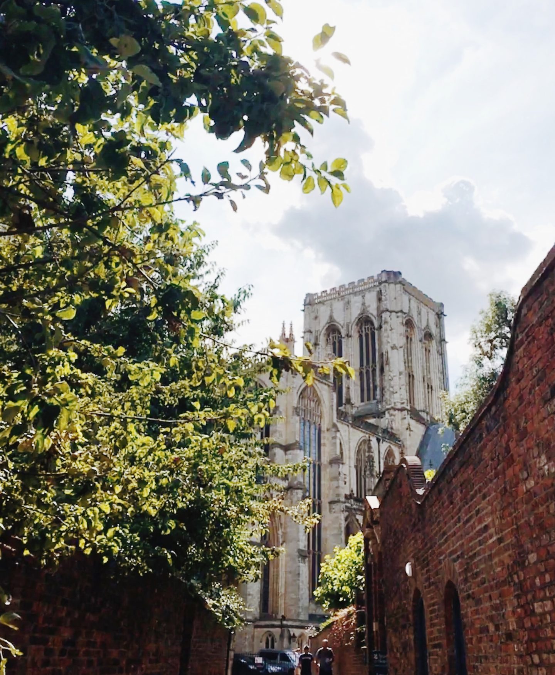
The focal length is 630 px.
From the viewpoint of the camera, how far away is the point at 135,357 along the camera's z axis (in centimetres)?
1199

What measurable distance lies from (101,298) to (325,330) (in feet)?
182

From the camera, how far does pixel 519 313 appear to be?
13.7ft

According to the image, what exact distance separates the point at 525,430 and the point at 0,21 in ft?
12.2

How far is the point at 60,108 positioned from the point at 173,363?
206 cm

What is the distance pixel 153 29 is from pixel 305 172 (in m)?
1.08

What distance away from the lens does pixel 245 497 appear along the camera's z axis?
36.0 ft

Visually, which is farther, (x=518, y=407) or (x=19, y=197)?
(x=518, y=407)

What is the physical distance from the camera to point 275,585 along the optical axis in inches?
1427

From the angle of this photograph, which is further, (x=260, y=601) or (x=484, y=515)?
(x=260, y=601)

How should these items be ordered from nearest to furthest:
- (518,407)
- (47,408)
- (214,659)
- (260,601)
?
1. (47,408)
2. (518,407)
3. (214,659)
4. (260,601)

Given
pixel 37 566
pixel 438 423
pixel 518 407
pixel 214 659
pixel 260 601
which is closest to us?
pixel 518 407

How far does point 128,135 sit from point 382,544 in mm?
9347

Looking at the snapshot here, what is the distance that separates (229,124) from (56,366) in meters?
1.81

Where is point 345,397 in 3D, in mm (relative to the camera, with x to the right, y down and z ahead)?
(6142, 5380, 56438)

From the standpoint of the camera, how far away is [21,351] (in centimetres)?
543

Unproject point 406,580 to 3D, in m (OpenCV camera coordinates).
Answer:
(1.82, 3.44, 8.91)

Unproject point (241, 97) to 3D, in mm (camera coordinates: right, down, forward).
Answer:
(-188, -1268, 3318)

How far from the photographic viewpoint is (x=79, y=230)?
3463mm

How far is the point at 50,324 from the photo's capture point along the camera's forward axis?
3.72 meters

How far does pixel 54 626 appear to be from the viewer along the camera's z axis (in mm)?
6070

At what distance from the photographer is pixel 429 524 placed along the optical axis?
7129 millimetres

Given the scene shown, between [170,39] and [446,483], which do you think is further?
[446,483]
